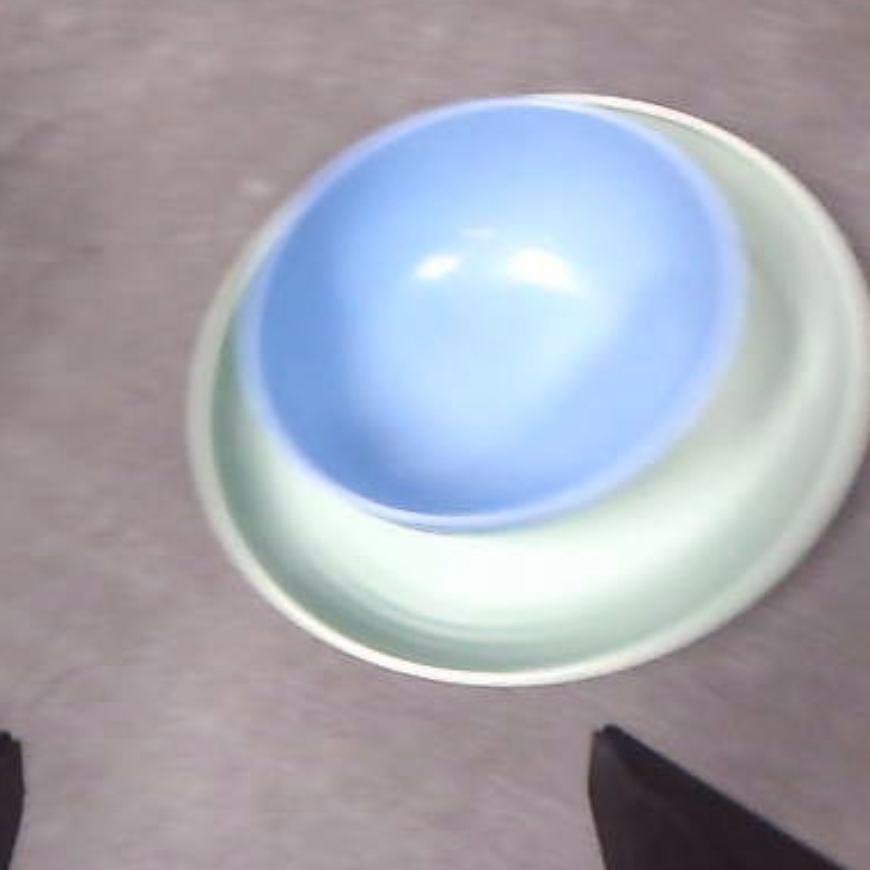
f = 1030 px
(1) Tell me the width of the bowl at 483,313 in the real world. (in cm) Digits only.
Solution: 13.6
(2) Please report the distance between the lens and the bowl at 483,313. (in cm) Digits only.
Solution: 36.0
